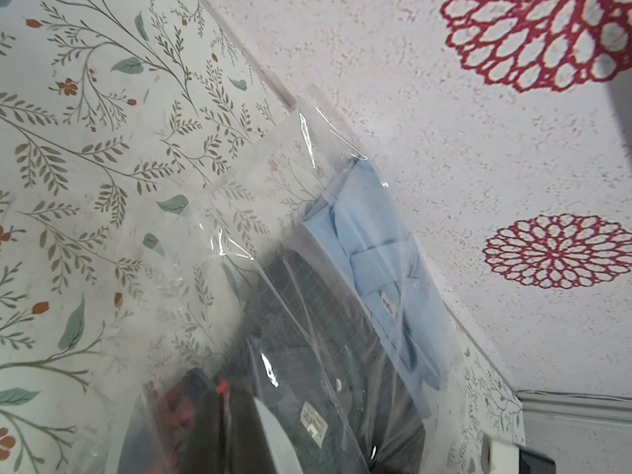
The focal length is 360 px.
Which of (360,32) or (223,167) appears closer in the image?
(223,167)

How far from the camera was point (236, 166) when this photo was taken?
0.333 meters

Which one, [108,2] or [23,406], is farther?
[108,2]

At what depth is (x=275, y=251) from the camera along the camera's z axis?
354 millimetres

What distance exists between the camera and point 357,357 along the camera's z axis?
1.378 feet

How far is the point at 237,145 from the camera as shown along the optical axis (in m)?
0.338

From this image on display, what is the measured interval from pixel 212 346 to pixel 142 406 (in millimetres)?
65

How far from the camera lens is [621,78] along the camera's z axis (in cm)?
38.9

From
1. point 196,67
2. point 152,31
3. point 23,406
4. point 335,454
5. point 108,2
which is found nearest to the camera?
point 23,406

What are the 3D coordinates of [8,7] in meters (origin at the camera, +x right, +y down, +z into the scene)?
(-0.204, -0.145, 0.193)

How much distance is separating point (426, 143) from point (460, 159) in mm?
46

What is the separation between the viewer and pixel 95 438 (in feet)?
0.664

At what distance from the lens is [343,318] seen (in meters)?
0.414

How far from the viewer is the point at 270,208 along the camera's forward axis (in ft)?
1.179

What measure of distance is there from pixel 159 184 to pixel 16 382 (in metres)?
0.151

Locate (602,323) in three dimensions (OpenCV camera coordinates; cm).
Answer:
(43.3, 12.1, 69.5)

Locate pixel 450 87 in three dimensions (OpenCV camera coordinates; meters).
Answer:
(0.138, -0.152, 0.416)

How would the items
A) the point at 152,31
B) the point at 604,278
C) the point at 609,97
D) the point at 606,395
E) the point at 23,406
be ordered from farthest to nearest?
the point at 606,395 → the point at 604,278 → the point at 609,97 → the point at 152,31 → the point at 23,406

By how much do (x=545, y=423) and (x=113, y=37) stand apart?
1073mm

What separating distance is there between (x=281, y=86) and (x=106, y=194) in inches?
10.00

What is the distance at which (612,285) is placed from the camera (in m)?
0.620

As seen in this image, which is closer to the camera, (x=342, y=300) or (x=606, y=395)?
(x=342, y=300)

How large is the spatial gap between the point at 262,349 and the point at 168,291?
0.100m
